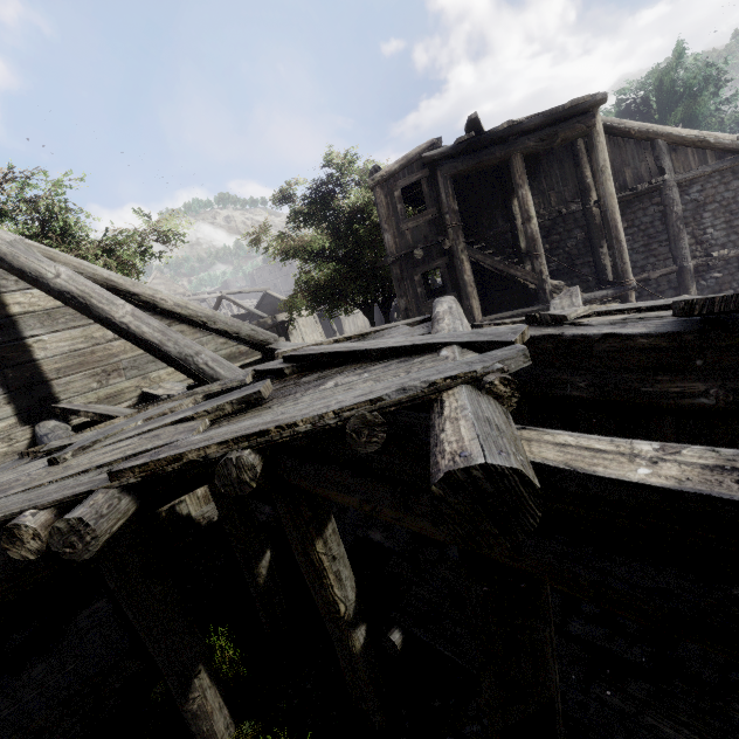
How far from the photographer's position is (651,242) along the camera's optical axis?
13.2 m

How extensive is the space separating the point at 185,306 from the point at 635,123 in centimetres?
1511

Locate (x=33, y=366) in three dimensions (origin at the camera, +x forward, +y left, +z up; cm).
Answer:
(581, 523, 5)

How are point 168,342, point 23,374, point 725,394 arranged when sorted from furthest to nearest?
1. point 23,374
2. point 168,342
3. point 725,394

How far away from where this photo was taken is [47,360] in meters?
5.92

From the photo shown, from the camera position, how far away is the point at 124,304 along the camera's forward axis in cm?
491

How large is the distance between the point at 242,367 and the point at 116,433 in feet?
16.9

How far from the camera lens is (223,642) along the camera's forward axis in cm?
673

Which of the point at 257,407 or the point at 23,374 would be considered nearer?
the point at 257,407

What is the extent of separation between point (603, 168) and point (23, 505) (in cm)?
1432

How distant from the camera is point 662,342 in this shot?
338cm

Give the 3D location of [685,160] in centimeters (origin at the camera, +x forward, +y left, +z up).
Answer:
(1252, -1054, 696)

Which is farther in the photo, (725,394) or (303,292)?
(303,292)

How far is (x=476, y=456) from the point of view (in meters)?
1.45

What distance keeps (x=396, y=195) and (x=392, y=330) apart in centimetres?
892

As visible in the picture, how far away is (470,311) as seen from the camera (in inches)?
498

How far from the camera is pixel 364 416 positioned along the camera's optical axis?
6.85 ft

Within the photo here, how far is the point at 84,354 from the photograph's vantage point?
20.5 feet

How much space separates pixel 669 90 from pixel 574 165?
23.6 metres

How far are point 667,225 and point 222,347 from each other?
14971 millimetres

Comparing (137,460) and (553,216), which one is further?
(553,216)

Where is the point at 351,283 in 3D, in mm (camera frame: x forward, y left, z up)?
(19277, 926, 4425)

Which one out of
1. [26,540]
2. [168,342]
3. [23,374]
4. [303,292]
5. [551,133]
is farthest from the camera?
[303,292]
